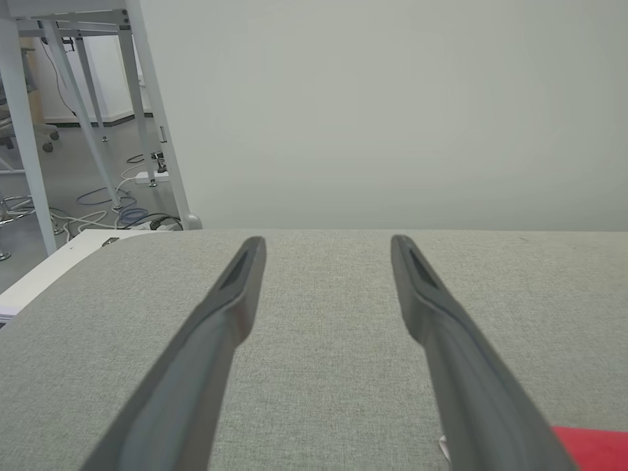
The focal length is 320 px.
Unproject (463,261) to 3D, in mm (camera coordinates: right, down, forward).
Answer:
(183, 32, 391)

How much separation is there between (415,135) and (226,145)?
389 millimetres

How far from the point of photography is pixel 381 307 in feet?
1.063

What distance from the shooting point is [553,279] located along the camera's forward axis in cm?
35.5

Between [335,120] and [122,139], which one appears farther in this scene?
[122,139]

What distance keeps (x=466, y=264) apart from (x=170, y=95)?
2.033ft

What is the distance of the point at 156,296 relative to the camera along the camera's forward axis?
360mm

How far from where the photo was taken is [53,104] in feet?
8.777

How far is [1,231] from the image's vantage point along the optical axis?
1.297 meters

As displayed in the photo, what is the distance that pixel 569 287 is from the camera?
1.126ft

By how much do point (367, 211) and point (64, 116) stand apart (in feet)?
10.634

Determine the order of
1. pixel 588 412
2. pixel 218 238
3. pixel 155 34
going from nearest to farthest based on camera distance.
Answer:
pixel 588 412 < pixel 218 238 < pixel 155 34

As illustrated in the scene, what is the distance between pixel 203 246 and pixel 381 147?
0.389 metres

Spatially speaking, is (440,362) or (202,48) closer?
(440,362)

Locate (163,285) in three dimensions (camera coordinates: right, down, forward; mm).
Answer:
(-178, 59, 376)

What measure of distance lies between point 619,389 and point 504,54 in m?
0.508

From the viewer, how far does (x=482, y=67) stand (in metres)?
0.525

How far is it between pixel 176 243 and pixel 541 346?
0.452 m

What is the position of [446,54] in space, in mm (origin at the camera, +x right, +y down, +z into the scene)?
(224, -307, 521)

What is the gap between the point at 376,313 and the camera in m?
0.318

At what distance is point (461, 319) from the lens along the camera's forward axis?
0.073 metres

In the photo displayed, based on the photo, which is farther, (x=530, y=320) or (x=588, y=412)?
(x=530, y=320)

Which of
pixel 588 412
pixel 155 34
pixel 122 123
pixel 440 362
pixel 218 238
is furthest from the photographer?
pixel 122 123
